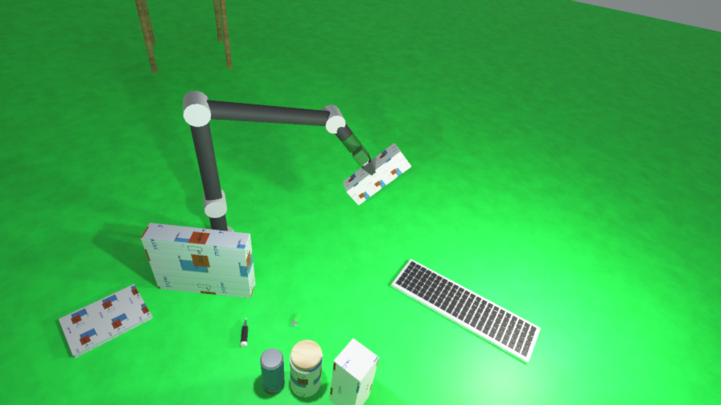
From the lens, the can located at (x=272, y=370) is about nine hundred thirty-five millimetres away.
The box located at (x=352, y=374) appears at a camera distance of eight hundred seventy-four millimetres.
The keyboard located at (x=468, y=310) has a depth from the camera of one thousand two hundred forty-four millimetres.
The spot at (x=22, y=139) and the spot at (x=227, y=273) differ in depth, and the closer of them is the spot at (x=227, y=273).
